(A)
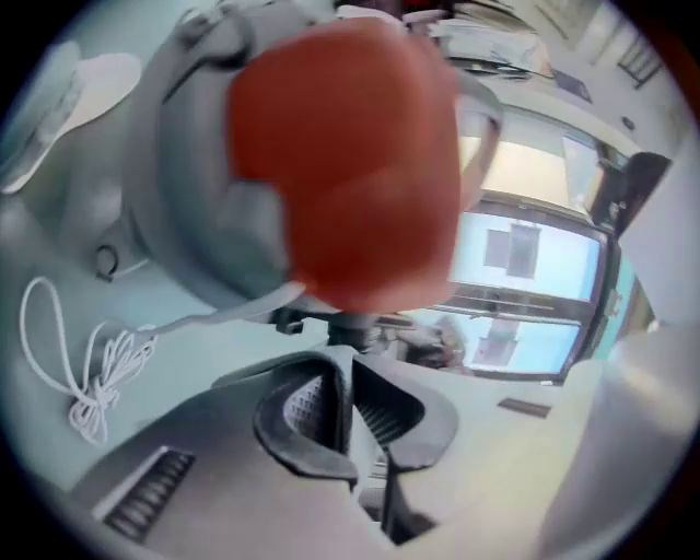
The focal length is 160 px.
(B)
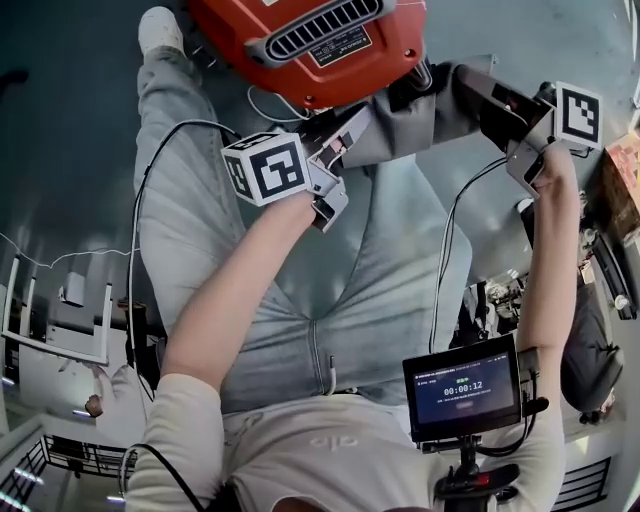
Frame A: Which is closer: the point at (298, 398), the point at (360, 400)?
the point at (298, 398)
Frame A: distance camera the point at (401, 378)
7.3cm
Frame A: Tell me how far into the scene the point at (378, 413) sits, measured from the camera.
7.4cm
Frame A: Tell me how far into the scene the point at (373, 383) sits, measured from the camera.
7.8cm
